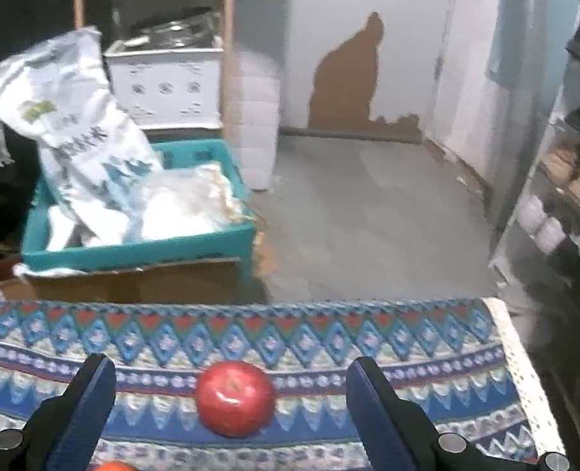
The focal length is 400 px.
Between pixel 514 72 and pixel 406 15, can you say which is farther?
pixel 406 15

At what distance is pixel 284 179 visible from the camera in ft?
4.591

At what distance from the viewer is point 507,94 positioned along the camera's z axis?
1.345 meters

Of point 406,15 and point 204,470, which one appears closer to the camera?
point 204,470

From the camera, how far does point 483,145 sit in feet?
4.997

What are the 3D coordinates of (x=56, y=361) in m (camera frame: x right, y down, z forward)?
(-0.232, 0.126, 0.333)

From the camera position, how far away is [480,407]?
14.29 inches

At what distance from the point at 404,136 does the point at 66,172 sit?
5.241ft

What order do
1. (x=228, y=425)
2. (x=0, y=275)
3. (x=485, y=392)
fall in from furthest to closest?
1. (x=0, y=275)
2. (x=485, y=392)
3. (x=228, y=425)

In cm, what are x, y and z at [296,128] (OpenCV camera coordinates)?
(3.7, -46.8, 170.5)

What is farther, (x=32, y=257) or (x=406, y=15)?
(x=406, y=15)

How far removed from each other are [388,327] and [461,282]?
2.584 feet

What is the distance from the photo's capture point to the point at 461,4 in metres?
1.380

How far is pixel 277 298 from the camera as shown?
37.74 inches

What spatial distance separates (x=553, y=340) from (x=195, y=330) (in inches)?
39.59

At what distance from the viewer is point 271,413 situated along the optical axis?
1.044 feet

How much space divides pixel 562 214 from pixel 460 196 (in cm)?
61.4

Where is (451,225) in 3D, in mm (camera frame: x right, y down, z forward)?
(569, -40, 1317)

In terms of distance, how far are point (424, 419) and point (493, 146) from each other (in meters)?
1.669

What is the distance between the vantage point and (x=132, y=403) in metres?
0.328

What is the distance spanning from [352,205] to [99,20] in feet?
3.107

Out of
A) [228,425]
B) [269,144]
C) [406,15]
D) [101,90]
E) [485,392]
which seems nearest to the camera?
[228,425]

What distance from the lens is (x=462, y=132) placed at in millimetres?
1616
